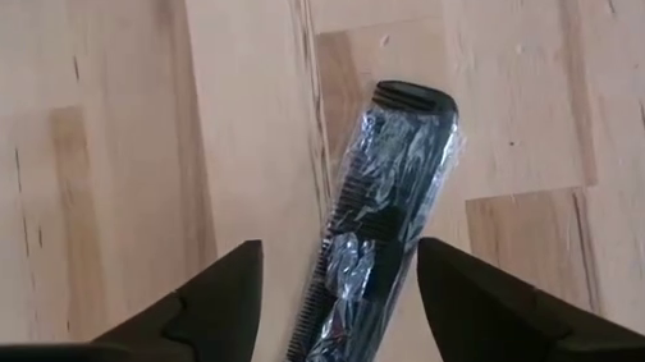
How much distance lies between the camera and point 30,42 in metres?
0.15

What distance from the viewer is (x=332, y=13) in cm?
14.8

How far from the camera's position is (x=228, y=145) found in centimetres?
15.2

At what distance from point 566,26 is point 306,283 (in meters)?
0.13

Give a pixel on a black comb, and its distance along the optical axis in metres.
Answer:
(383,207), 0.140 metres

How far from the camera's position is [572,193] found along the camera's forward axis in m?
0.15

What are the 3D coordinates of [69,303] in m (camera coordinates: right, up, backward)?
(-0.100, -0.049, -0.159)

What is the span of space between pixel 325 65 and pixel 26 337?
0.16 metres

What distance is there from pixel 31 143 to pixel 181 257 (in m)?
0.07

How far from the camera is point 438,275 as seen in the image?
0.09m

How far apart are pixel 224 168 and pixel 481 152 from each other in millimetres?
92

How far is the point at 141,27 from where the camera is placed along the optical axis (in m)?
0.15

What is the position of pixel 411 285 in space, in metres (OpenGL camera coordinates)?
(0.032, -0.038, -0.151)

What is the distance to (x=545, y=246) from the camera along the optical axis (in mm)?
148

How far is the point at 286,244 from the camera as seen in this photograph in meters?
0.15
